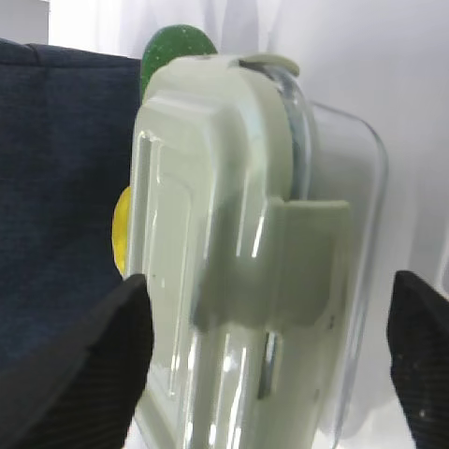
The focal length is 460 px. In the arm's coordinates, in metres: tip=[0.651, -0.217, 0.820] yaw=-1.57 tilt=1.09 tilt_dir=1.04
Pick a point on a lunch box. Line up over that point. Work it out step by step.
Lunch box: at (252, 271)
Where the gripper would land: (267, 303)
Offset right in the image ≈ 0.008 m (measured parallel to the ground, though from here the point appears left of the landing spot)
Offset up in the image ≈ 0.009 m
Image right, in the arm's axes = (cos(yaw), sin(yaw)) = (cos(-1.57), sin(-1.57)) = (0.001, -1.000)
Image up, in the arm's axes = (-sin(yaw), cos(yaw)) = (1.000, 0.001)
Move = offset right × image right + offset up × image up = 0.008 × (0.001, -1.000) + 0.009 × (1.000, 0.001) = (0.009, -0.008) m
Target = tip + move = (0.651, -0.217) + (0.009, -0.008) = (0.660, -0.225) m
Length of the move = √(0.009² + (-0.008)²) = 0.012 m
Lined up before moving (within 0.02 m)? 0.012 < 0.02, so yes
